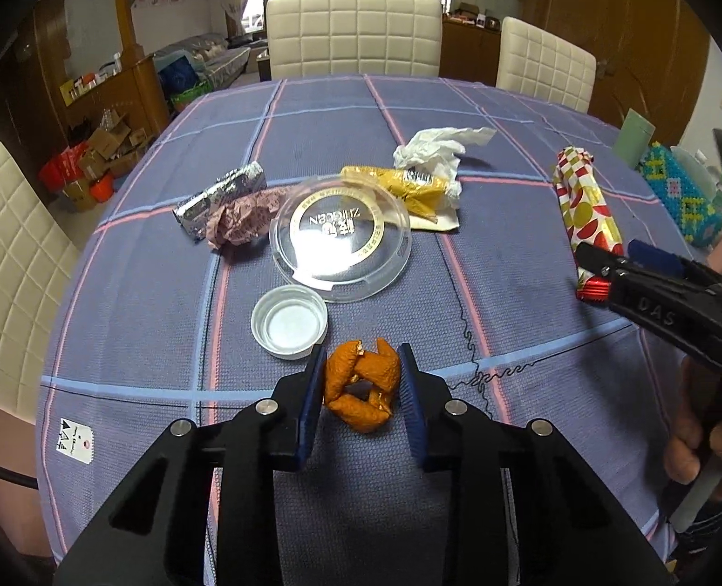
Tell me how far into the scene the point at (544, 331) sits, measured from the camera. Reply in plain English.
It's 0.151 m away.

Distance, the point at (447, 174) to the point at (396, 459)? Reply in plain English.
roughly 0.189 m

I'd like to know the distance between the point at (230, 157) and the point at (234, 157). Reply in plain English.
Looks like 0.005 m.

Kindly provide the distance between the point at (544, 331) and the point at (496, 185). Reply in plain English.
About 0.146 m.

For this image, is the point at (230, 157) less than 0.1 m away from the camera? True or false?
False.

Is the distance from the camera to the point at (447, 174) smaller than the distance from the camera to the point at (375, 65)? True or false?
True.

